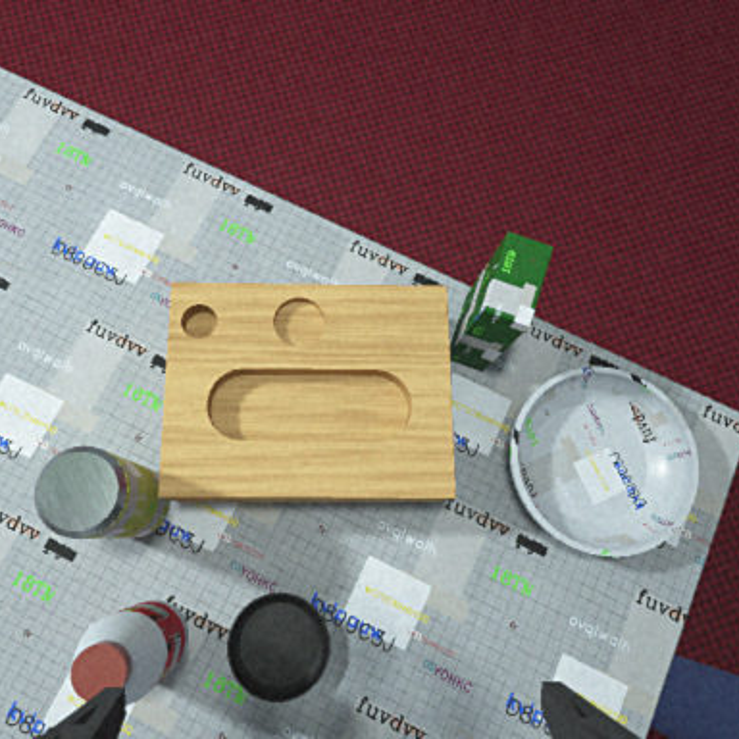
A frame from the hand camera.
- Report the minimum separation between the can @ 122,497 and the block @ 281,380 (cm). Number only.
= 0.4
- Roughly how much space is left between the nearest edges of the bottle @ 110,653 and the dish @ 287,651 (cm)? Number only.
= 3.0
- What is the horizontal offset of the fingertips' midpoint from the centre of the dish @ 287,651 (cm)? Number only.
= 5.2
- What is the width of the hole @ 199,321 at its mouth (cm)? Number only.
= 2.6
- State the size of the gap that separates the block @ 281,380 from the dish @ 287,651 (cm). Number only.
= 6.5
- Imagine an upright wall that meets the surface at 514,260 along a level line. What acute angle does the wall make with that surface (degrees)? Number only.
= 90
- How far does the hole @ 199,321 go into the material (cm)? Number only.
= 1.9
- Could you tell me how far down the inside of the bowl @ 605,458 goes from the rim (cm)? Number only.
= 2.9
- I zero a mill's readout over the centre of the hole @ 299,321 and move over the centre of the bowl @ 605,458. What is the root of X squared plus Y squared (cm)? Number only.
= 24.7
